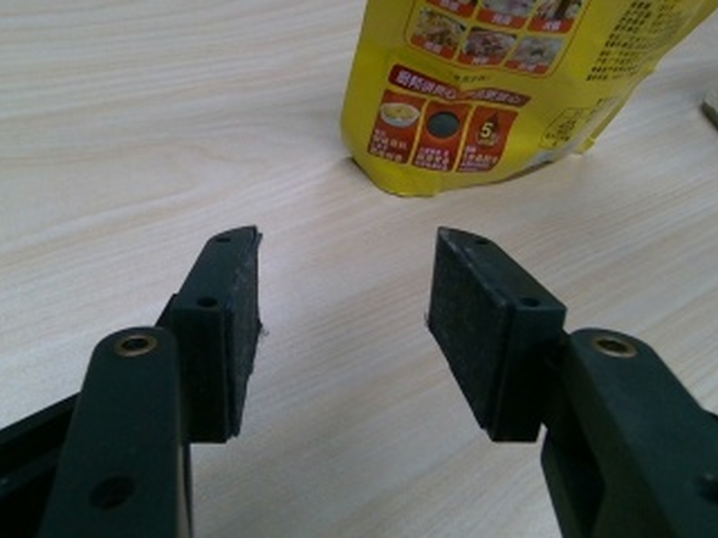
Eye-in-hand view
From the spot at pixel (577,433), how far is the spot at pixel (640,140)? In centimeters, please. Leave out the unit.
24.9

From the spot at pixel (86,263), how far is the spot at pixel (575,501)? In centimeters, please. Leave out the unit.
14.7

From the spot at pixel (25,312), how far is the spot at pixel (353,335)? In centimeters, please. Leave out the unit.
10.0

How far does the spot at pixel (25,312) lie from the point of view of this shot? In centimeters, please. Leave out the unit.
13.7

